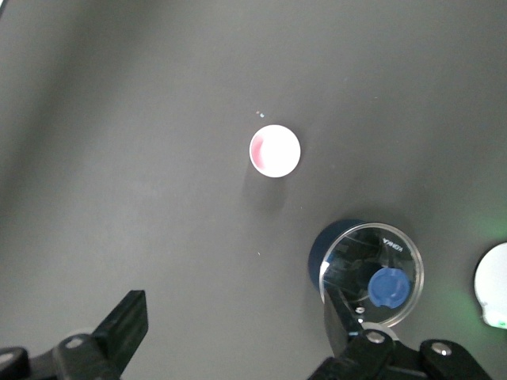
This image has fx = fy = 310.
Operator: What's the actual width across the cup @ 276,151 (centimeters)?
Robot: 7.7
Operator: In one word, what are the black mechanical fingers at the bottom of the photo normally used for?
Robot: Gripping
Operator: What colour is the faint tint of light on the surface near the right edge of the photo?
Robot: The faint tint of light is green.
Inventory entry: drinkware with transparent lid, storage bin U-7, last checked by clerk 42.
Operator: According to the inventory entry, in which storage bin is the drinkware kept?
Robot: The drinkware is kept in storage bin U-7.
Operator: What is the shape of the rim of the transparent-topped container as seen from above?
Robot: The rim is circular.
